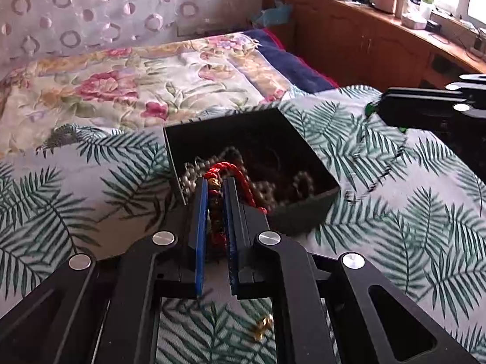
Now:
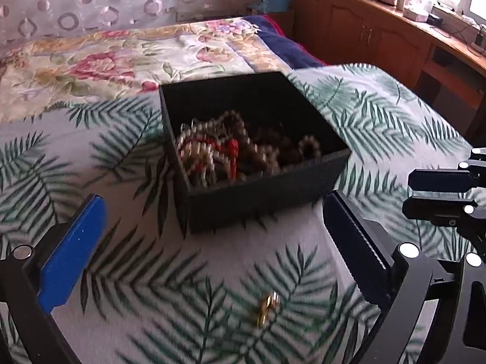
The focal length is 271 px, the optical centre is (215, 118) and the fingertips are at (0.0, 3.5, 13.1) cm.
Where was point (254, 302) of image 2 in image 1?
[253, 322]
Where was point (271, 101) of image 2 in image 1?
[268, 136]
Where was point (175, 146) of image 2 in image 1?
[179, 185]
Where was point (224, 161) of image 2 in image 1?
[225, 196]
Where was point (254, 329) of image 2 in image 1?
[253, 344]
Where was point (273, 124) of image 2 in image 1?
[270, 158]
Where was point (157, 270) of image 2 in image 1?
[168, 296]
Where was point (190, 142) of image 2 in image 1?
[194, 179]
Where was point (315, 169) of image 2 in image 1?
[307, 206]
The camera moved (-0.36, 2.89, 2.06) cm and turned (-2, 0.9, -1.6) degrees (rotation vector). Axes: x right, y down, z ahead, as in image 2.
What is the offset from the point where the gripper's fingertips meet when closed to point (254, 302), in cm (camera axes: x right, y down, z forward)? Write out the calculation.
Same point in image 1: (253, 322)
Lens distortion: too large to triangulate
Depth by eye ~ 14.7 cm
Right of the camera ~ 2.6 cm
Down from the camera ~ 12.1 cm
From the fingertips = (right, down, depth) - fingertips = (2.6, 12.1, 14.7) - (0.0, 3.5, 13.1) = (2.6, 8.6, 1.6) cm
Between the fingers? no
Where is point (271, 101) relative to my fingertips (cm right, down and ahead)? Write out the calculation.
Same point in image 1: (268, 136)
Lens distortion: small
With the camera's turn undone = (268, 136) rotated by (2, -0.9, 1.6) degrees = (263, 128)
Disparity in y = 128 - 101 = 27 px
Pixels from centre = 128 - 118 = 10 px
Depth = (focal length * move down - pixels from centre * move ahead) / disparity = (271 * 2.89 - 10 * 2.06) / 27 = (783.19 - 20.6) / 27 = 762.59 / 27 = 28.2 cm
Right of the camera = (x - centre x) * depth / focal length = (271 - 215) * 28.2 / 271 = 5.8 cm
Down from the camera = (y - centre y) * depth / focal length = (101 - 118) * 28.2 / 271 = -1.8 cm
From the fingertips = (right, down, depth) - fingertips = (5.8, -1.8, 28.2) - (0.0, 3.5, 13.1) = (5.8, -5.3, 15.1) cm
Between the fingers? no
